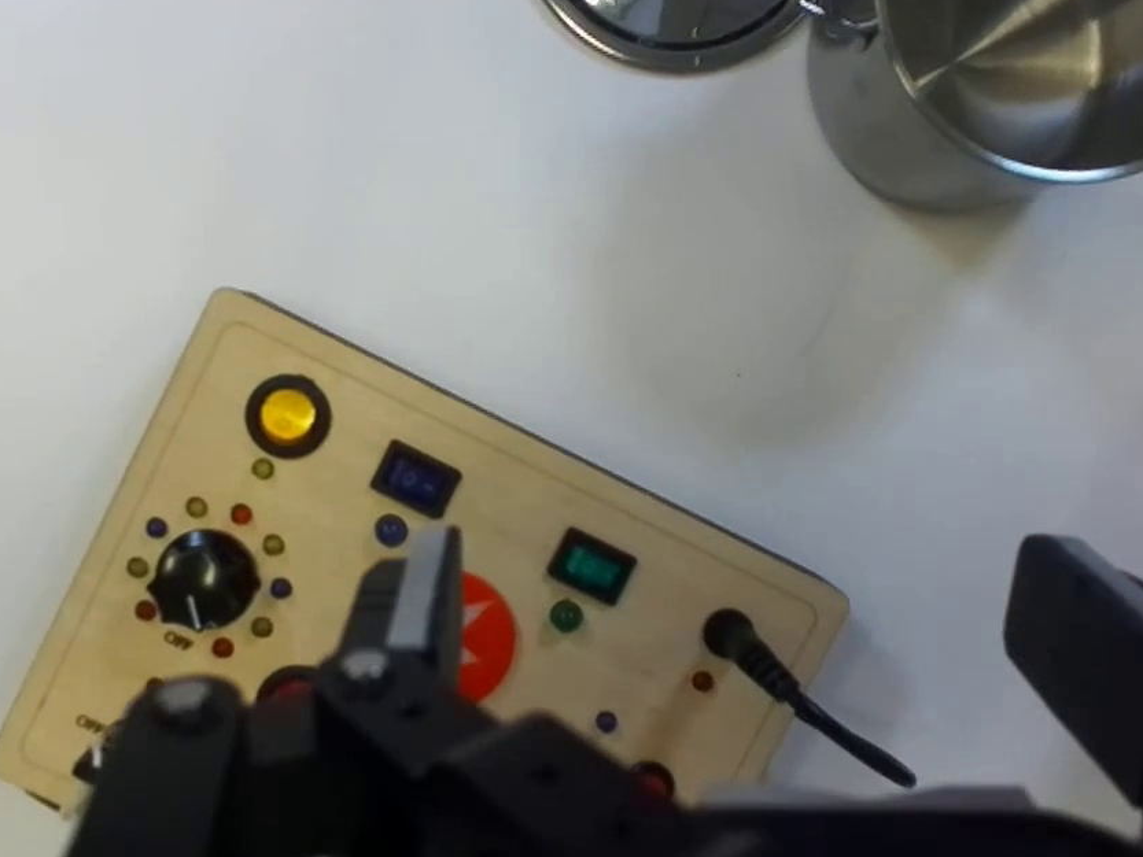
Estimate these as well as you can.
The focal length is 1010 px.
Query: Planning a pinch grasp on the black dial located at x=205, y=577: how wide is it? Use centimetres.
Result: 2.7 centimetres
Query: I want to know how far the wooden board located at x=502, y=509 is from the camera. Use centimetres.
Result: 27.3 centimetres
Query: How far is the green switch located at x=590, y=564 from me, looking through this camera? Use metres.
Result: 0.273 metres
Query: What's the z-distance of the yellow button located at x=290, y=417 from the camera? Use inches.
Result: 10.6 inches
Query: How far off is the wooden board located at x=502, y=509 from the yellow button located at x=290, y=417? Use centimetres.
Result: 6.2 centimetres
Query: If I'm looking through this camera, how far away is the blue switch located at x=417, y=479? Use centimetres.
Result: 27.1 centimetres
